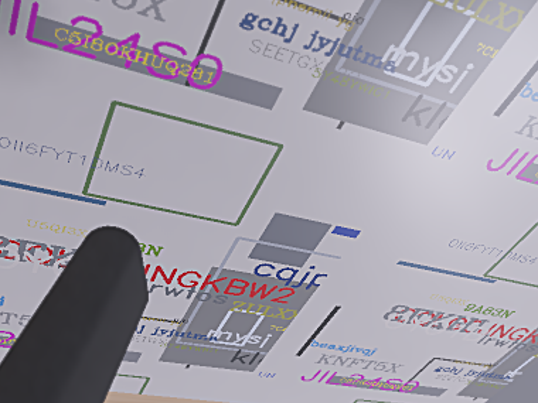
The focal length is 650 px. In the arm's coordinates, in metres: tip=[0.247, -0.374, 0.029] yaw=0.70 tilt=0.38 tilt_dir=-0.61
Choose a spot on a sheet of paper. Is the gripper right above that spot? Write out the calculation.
Sheet of paper: pixel (343, 69)
Spot straight below the gripper: (331, 120)
Gap right in the image ≈ 0.003 m
Gap up in the image ≈ 0.014 m
Image right, in the arm's axes = (cos(yaw), sin(yaw)) = (cos(0.70), sin(0.70)) = (0.765, 0.644)
Image up, in the arm's axes = (-sin(yaw), cos(yaw)) = (-0.644, 0.765)
Move = gap right × image right + gap up × image up = 0.003 × (0.765, 0.644) + 0.014 × (-0.644, 0.765) = (-0.007, 0.013) m
Target = tip + move = (0.247, -0.374) + (-0.007, 0.013) = (0.240, -0.361) m
Length of the move = √((-0.007)² + 0.013²) = 0.015 m
Lined up (within 0.02 m)? 0.015 < 0.02, so yes
